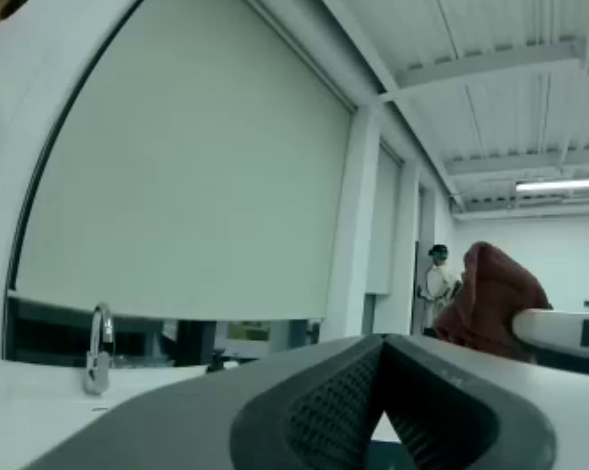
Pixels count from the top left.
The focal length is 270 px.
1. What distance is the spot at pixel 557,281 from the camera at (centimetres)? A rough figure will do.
The camera is 264cm from the spot at pixel 557,281.
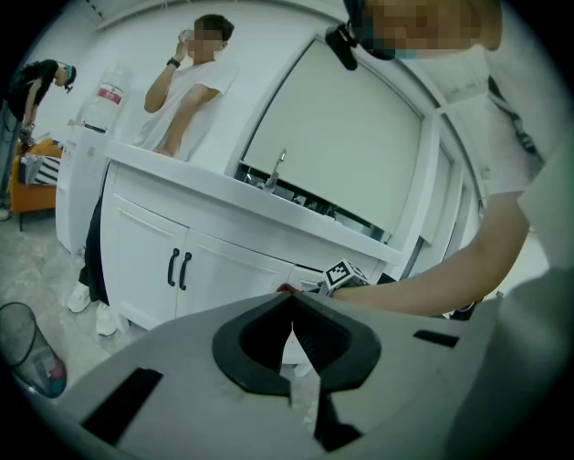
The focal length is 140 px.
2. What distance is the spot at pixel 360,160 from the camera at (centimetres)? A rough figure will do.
The camera is 97cm from the spot at pixel 360,160.
